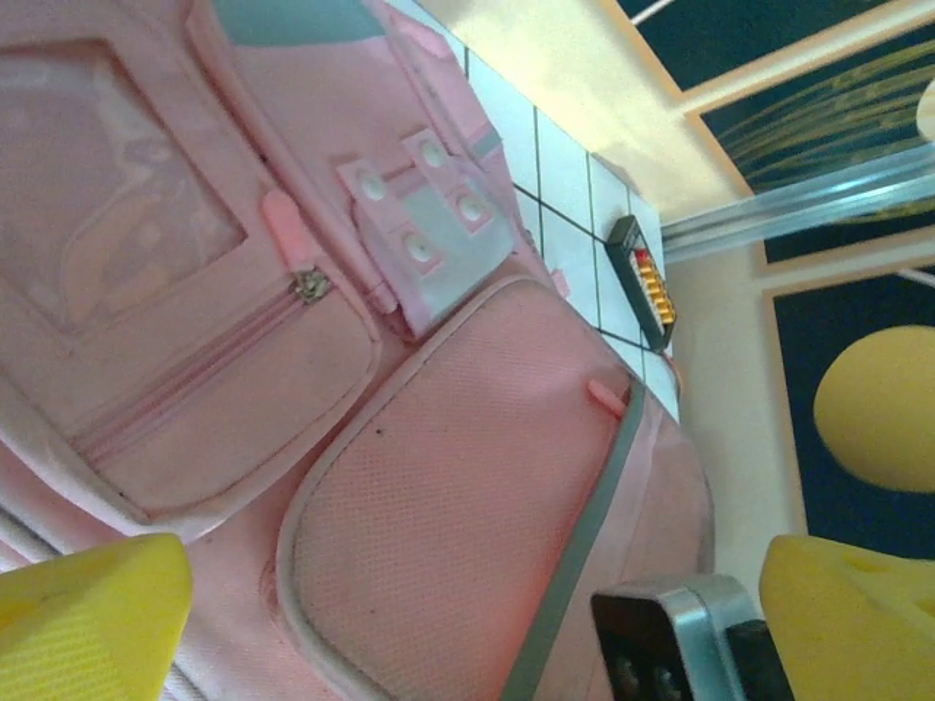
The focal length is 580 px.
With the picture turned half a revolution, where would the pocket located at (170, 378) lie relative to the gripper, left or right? Right.
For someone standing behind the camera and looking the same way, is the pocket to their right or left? Left.
